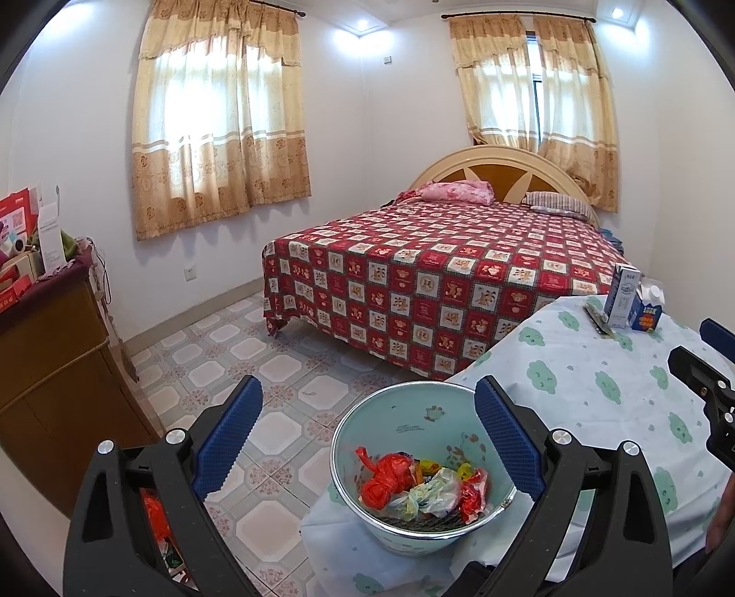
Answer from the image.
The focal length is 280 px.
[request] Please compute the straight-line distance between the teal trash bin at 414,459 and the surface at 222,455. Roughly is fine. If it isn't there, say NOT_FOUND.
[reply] That's roughly 377 millimeters.
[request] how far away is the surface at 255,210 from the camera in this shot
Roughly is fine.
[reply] Approximately 2085 millimeters.
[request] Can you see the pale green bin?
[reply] yes
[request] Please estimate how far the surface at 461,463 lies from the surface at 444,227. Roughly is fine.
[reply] Roughly 1177 millimeters.
